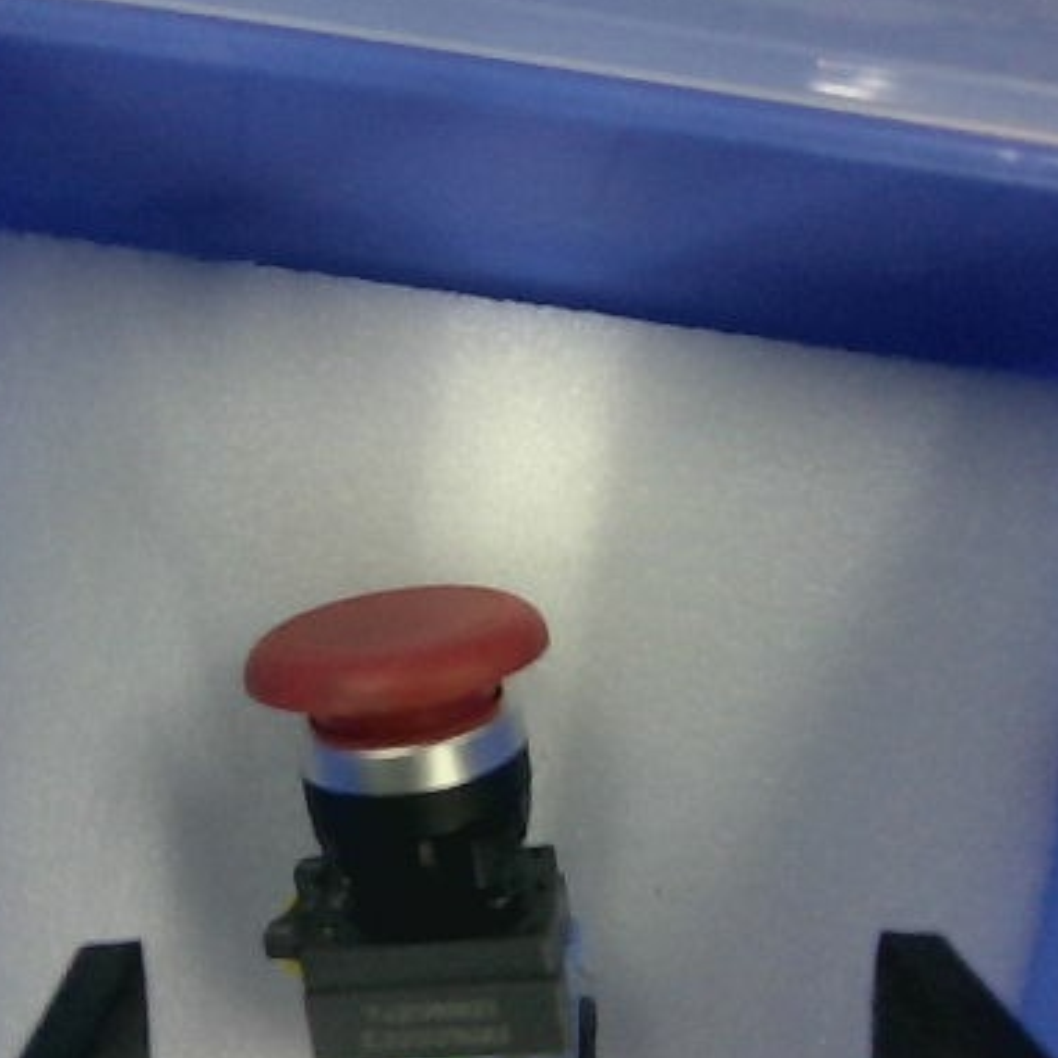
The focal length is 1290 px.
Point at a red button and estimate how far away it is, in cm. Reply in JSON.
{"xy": [408, 666], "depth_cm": 15.4}
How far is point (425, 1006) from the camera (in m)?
0.156
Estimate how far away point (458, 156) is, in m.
0.151
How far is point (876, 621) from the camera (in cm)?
18.9
